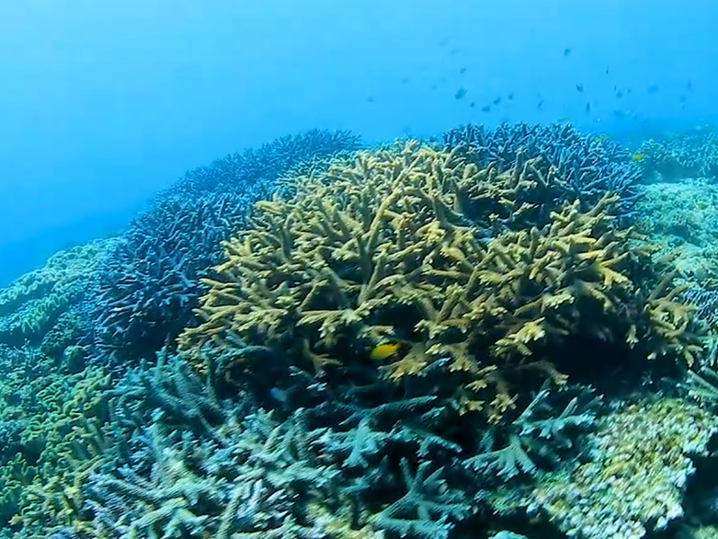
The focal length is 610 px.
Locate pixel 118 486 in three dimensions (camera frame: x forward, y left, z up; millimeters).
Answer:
(3667, 1401, -1263)

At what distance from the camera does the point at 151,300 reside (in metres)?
6.28

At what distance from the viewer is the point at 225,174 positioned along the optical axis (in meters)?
15.0

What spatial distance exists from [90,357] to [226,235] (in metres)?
1.99

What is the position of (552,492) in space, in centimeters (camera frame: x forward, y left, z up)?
(363, -116, -134)

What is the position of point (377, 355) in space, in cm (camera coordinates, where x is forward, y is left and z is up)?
(399, -12, -56)

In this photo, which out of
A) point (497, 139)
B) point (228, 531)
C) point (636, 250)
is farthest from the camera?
point (497, 139)

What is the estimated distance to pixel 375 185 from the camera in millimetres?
5555

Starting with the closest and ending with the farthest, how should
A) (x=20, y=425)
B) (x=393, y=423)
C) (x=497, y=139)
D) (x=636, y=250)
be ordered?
(x=393, y=423) < (x=636, y=250) < (x=20, y=425) < (x=497, y=139)

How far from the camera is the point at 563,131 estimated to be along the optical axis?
368 inches

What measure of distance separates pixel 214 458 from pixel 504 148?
5452 mm

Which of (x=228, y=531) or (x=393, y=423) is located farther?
(x=393, y=423)

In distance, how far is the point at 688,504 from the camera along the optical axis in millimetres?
3968

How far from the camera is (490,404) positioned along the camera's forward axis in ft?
12.7

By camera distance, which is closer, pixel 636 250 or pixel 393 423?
pixel 393 423

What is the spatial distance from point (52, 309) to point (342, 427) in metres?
7.02

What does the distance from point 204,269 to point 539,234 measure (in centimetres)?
363

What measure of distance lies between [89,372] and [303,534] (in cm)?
417

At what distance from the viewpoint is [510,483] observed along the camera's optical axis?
12.3 feet

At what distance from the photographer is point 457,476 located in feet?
12.5

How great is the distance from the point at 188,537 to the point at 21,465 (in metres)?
3.45

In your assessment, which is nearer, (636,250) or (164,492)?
(164,492)

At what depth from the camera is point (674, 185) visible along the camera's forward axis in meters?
11.6
